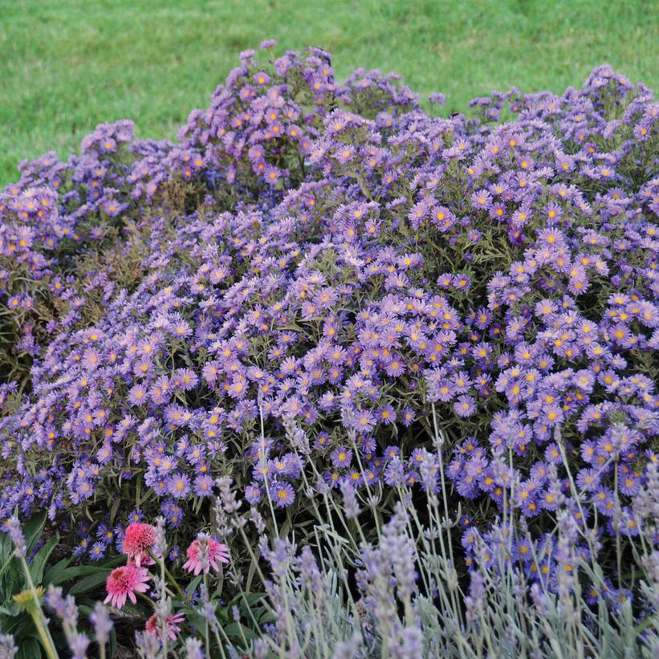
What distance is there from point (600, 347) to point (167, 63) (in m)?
7.19

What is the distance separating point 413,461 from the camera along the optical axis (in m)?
2.30

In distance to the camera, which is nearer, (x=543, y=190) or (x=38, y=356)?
(x=543, y=190)

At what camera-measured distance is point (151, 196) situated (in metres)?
3.75

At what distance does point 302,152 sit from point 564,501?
7.48ft

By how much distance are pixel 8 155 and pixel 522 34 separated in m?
5.32

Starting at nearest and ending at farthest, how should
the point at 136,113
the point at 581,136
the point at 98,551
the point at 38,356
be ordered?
the point at 98,551 → the point at 581,136 → the point at 38,356 → the point at 136,113

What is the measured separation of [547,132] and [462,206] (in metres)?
0.64

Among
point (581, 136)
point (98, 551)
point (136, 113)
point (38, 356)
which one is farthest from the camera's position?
point (136, 113)

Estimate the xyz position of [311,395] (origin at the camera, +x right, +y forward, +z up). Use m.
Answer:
(-0.06, 2.41, -0.21)

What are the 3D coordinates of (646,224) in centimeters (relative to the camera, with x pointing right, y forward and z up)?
(112, 262, 37)

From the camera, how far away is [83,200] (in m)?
4.03

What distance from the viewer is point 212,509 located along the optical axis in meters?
2.31

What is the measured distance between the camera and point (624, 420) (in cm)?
206

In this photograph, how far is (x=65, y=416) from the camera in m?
2.75

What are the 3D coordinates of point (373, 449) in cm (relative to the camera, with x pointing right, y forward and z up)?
(14, 238, -38)

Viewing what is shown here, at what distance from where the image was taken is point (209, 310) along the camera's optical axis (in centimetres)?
281

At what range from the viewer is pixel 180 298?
285cm

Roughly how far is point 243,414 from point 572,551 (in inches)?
45.7

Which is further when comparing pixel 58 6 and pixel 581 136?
pixel 58 6

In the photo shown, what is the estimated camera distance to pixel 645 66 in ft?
21.3

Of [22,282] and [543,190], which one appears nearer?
[543,190]

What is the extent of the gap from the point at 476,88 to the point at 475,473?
5142 millimetres
